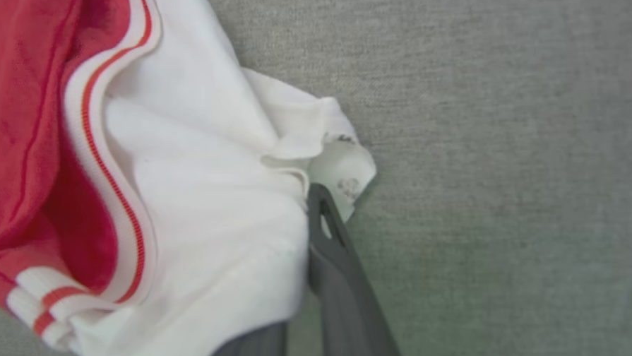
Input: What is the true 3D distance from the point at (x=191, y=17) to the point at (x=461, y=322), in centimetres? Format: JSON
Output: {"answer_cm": 13.7}
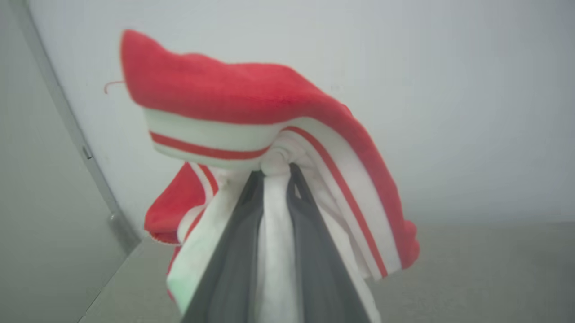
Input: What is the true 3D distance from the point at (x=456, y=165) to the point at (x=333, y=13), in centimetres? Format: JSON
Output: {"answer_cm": 46.4}
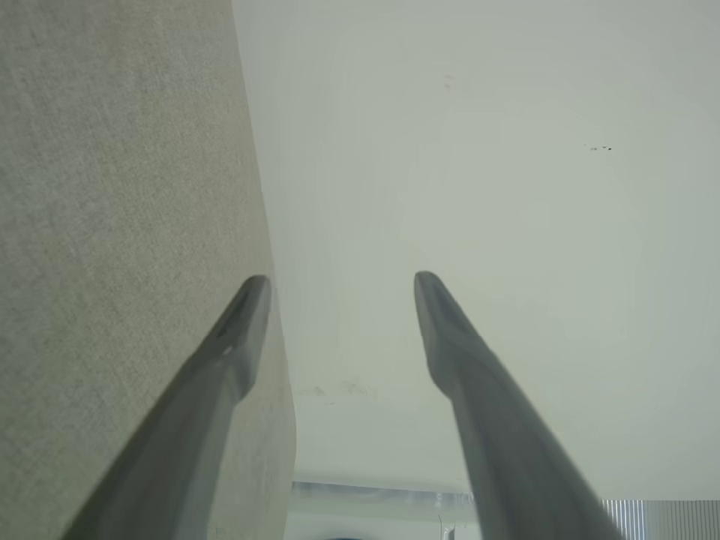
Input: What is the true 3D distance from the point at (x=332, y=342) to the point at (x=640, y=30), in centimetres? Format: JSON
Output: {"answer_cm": 77.0}
